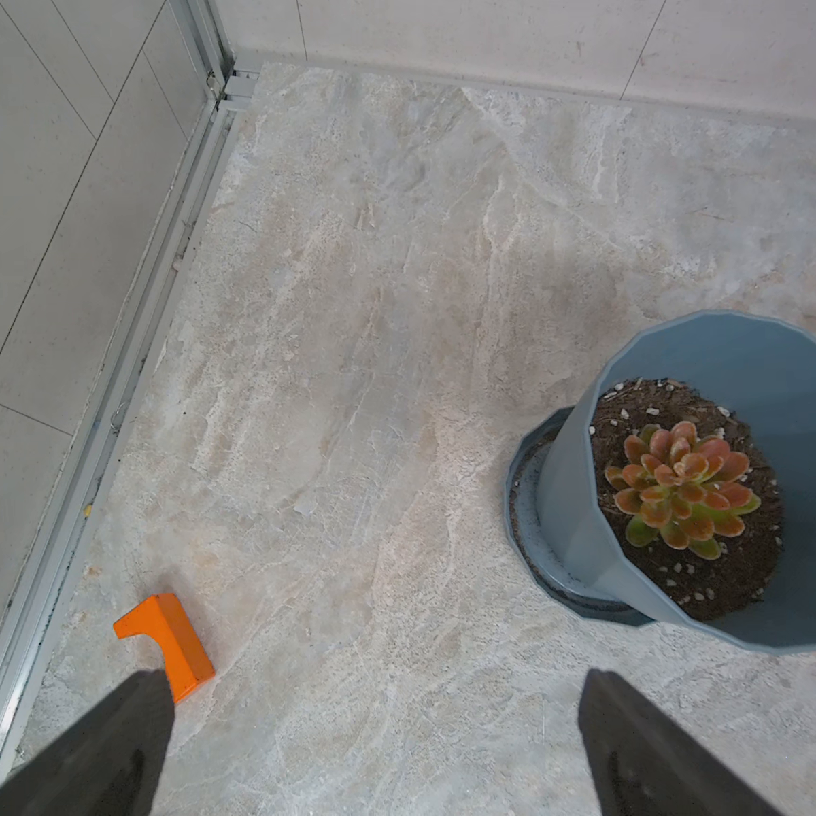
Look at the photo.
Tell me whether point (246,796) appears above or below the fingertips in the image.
Point (246,796) appears below the fingertips in the image.

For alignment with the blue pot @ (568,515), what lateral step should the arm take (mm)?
Around 95mm to the right.

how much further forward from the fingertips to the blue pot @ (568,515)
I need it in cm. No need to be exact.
Roughly 12cm ahead of the tips.

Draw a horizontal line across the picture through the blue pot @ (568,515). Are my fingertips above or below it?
In the picture, the fingertips are below the blue pot @ (568,515).

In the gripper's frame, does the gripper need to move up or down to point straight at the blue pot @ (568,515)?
The gripper should go down.

